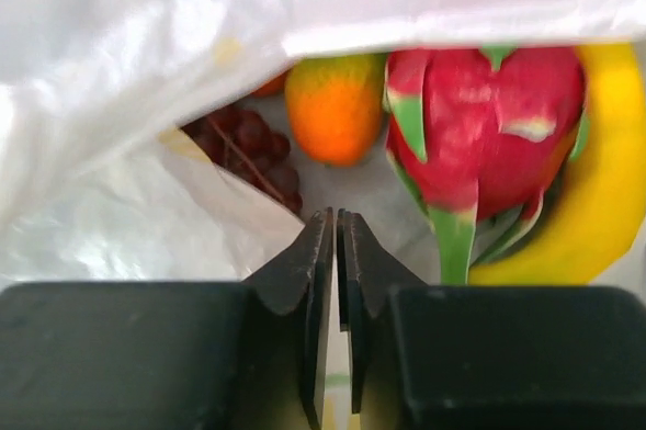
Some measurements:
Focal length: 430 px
Which is horizontally closer to the left edge of the image, the fruit @ column 485, row 126 or the yellow banana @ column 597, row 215?
A) the yellow banana B) the fruit
Answer: B) the fruit
If this photo were flipped top-to-bottom, which side of the fruit @ column 485, row 126 would the yellow banana be on: right or left?
A) left B) right
Answer: B) right
If the picture were flipped upside down, would the yellow banana be below the fruit @ column 485, row 126?
A) yes B) no
Answer: B) no
